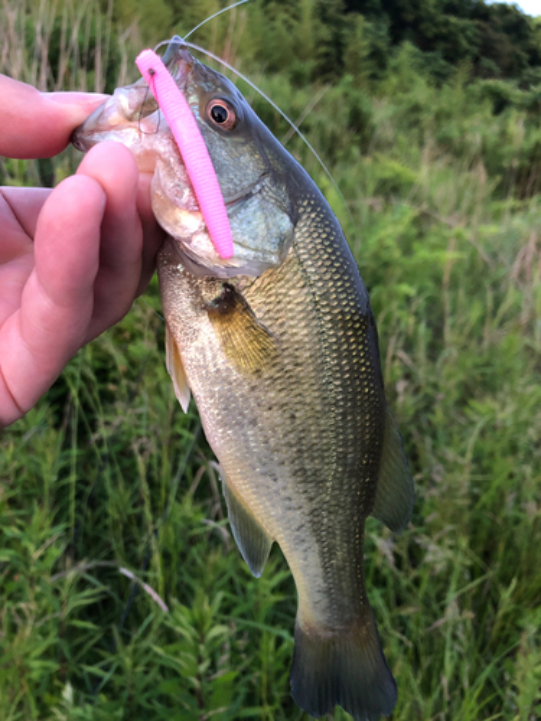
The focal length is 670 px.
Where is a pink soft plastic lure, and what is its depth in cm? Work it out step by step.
Pixel: (189, 150)
Endpoints: (149, 51), (231, 255)
Apparent size = √((231 − 149)² + (255 − 51)²) = 220 px
Real size ≈ 7.2 cm
Distance = focal length × real size ÷ apparent size = 670 × 7.2 ÷ 220 = 21.9 cm
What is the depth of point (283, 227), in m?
0.240
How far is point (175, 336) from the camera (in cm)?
25.3
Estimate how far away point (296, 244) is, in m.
0.242
